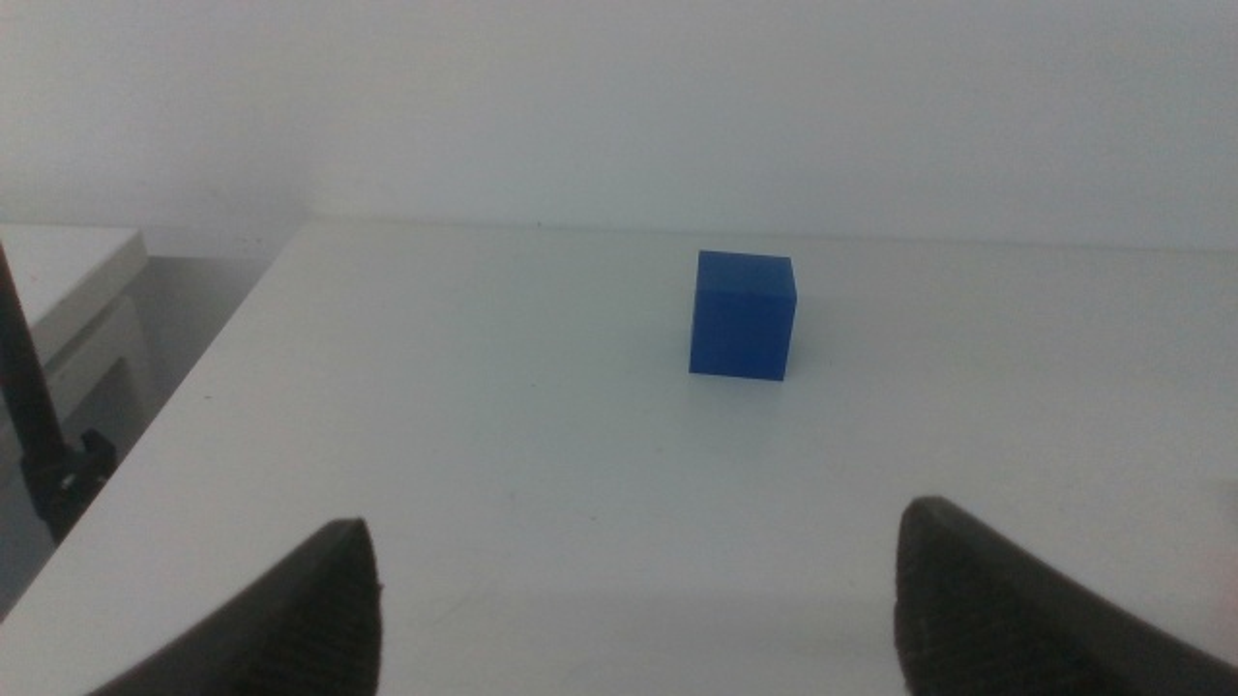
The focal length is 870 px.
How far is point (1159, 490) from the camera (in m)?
0.40
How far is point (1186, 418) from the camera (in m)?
0.45
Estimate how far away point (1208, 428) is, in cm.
44.3
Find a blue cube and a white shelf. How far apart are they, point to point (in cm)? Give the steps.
Blue cube: at (743, 316), depth ~ 44.4 cm
White shelf: at (66, 290), depth ~ 53.8 cm
Offset across the image ~ 40.3 cm
Depth offset = 53.8 - 44.4 = 9.4 cm
Straight-line distance = sqrt(offset across the image**2 + depth offset**2) = sqrt(40.3**2 + 9.4**2) = 41.4 cm
